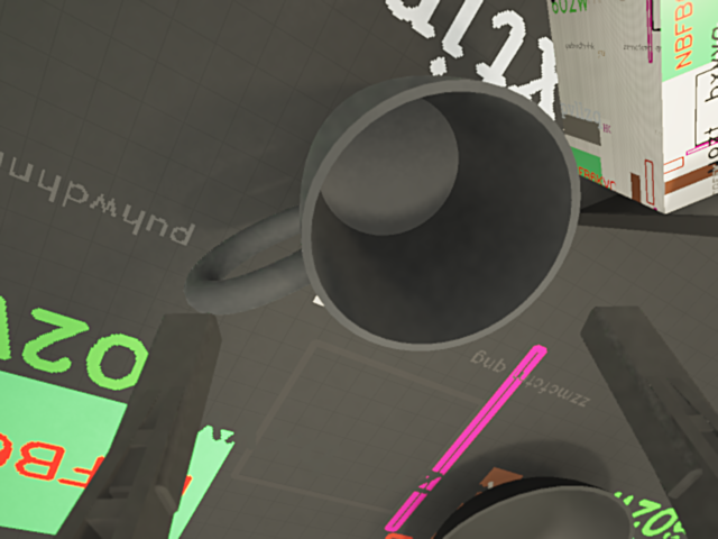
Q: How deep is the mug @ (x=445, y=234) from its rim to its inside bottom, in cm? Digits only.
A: 6.5
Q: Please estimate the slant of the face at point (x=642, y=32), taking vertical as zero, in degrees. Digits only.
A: 0
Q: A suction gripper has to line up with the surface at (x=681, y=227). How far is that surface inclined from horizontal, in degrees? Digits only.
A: 90
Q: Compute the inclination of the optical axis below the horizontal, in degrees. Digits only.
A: 61
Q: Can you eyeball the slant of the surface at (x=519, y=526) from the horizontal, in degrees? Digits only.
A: 0
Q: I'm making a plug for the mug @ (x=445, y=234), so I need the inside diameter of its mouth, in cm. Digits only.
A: 6.8
